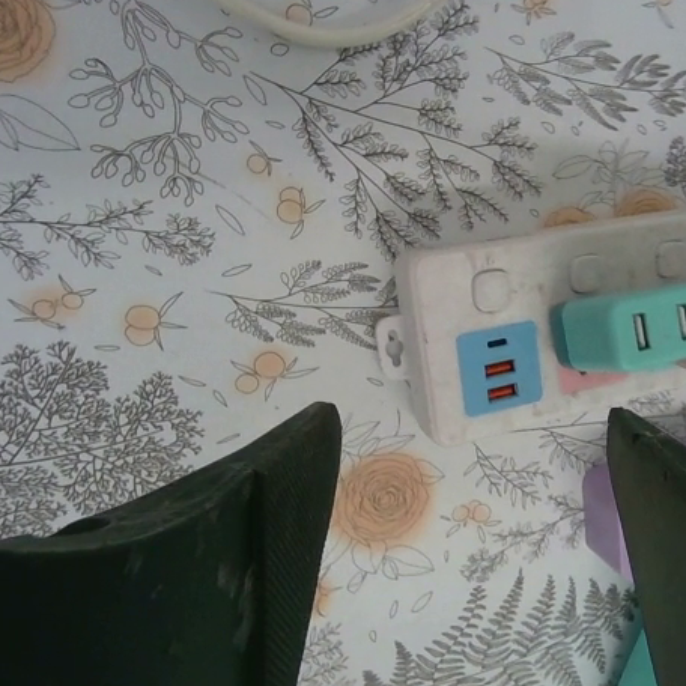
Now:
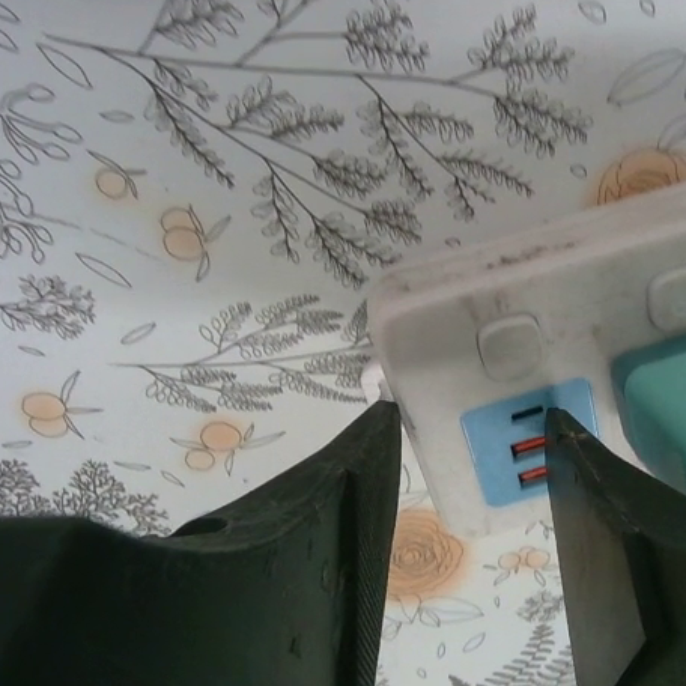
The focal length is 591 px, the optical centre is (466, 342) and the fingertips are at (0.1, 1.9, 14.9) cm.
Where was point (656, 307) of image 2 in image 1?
[574, 276]
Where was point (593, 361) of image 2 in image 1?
[538, 309]
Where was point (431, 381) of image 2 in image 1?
[439, 307]
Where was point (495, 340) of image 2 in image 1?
[483, 284]
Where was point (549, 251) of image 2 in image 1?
[516, 237]
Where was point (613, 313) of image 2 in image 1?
[550, 277]
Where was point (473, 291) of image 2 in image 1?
[472, 250]
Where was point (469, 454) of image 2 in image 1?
[458, 368]
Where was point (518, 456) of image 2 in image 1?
[489, 375]
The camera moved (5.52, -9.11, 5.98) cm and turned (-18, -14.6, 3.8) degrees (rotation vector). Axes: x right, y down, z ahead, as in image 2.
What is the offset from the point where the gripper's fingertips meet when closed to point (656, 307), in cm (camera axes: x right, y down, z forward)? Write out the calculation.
In image 1: (574, 276)
Lens distortion: small
Corrected for the turn = (574, 276) rotated by (18, 14.6, -3.8) degrees = (749, 43)
Shift in y = 43 - 307 = -264 px
Pixels from centre = 43 - 342 = -299 px
Depth = (focal length * move down - pixels from centre * move ahead) / shift = (591 * (-9.11) - (-299) * 5.98) / (-264) = (-5384.01 - (-1788.02)) / (-264) = -3595.99 / (-264) = 13.6 cm
Right of the camera = (x - centre x) * depth / focal length = (656 - 466) * 13.6 / 591 = 4.4 cm
Down from the camera = (y - centre y) * depth / focal length = (307 - 342) * 13.6 / 591 = -0.8 cm
Offset = (right, down, depth) - fingertips = (4.4, -0.8, 13.6) - (0.1, 1.9, 14.9) = (4.3, -2.7, -1.3) cm
Between the fingers? no
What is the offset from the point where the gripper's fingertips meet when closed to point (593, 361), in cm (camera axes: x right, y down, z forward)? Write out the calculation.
In image 1: (538, 309)
Lens distortion: small
Corrected for the turn = (538, 309) rotated by (18, 14.6, -3.8) degrees = (703, 91)
Shift in y = 91 - 361 = -270 px
Pixels from centre = 91 - 342 = -251 px
Depth = (focal length * move down - pixels from centre * move ahead) / shift = (591 * (-9.11) - (-251) * 5.98) / (-270) = (-5384.01 - (-1500.98)) / (-270) = -3883.03 / (-270) = 14.4 cm
Right of the camera = (x - centre x) * depth / focal length = (593 - 466) * 14.4 / 591 = 3.1 cm
Down from the camera = (y - centre y) * depth / focal length = (361 - 342) * 14.4 / 591 = 0.5 cm
Offset = (right, down, depth) - fingertips = (3.1, 0.5, 14.4) - (0.1, 1.9, 14.9) = (3.0, -1.4, -0.5) cm
Between the fingers? maybe
